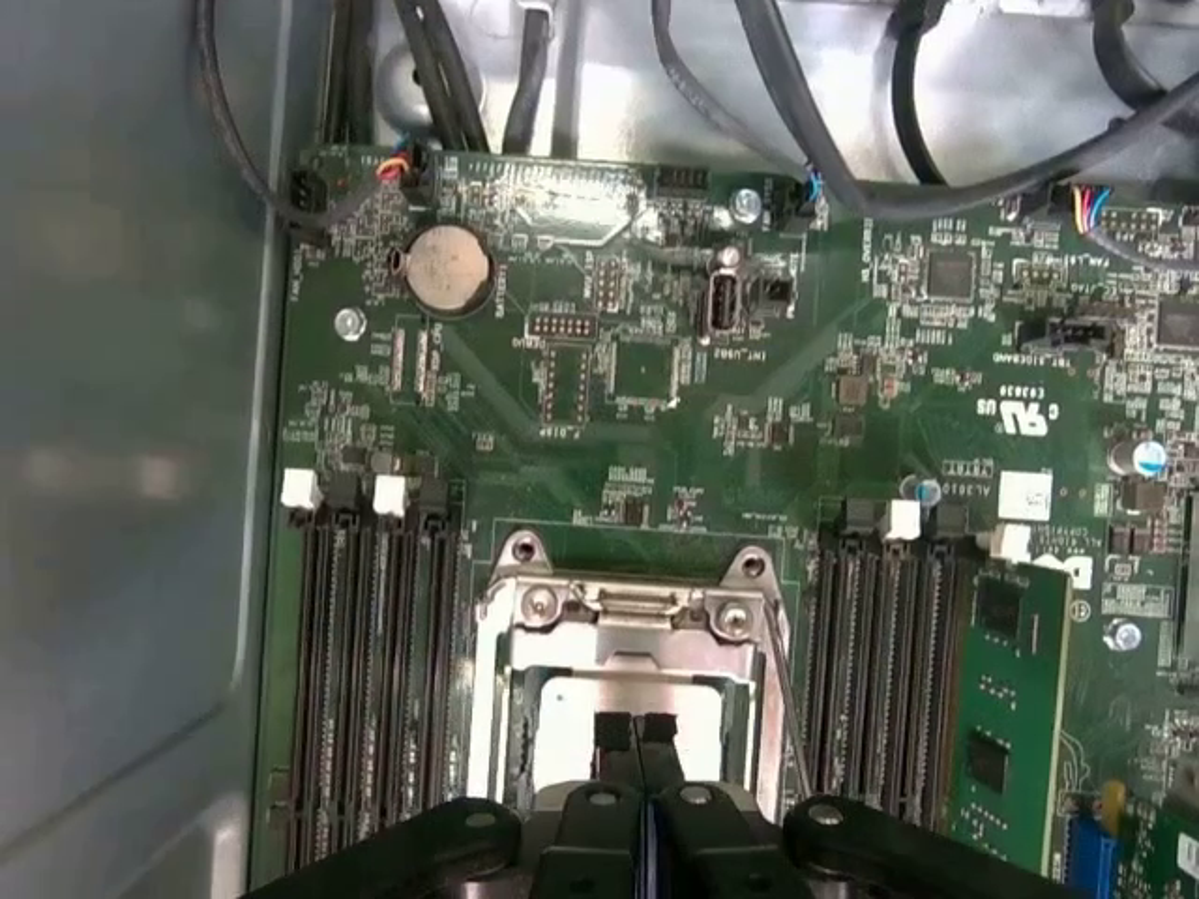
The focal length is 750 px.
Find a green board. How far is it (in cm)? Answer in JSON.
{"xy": [576, 411], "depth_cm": 18.2}
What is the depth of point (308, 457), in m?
0.181
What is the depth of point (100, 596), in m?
0.124
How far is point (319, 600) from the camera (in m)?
0.179
